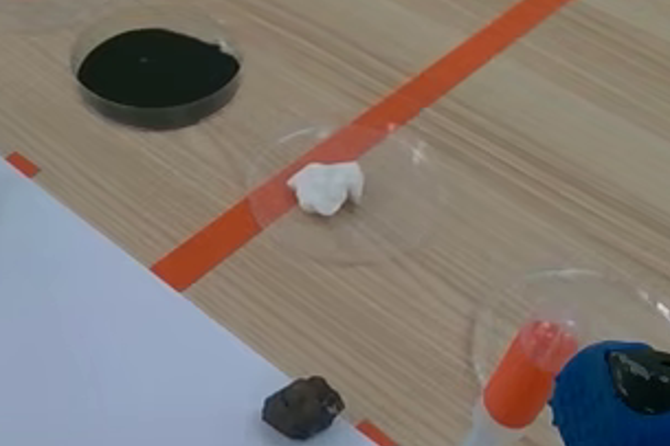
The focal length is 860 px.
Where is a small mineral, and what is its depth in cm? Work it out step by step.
Pixel: (302, 409)
Edges: (274, 427), (335, 389)
Size in the image = sqrt((335 - 274)^2 + (427 - 389)^2) = 72 px
True size: about 2.6 cm
Depth = focal length * true size / size in the image = 860 * 2.6 / 72 = 31.1 cm
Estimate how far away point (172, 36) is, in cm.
46.1
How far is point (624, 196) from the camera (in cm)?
40.2
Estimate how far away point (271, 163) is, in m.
0.408
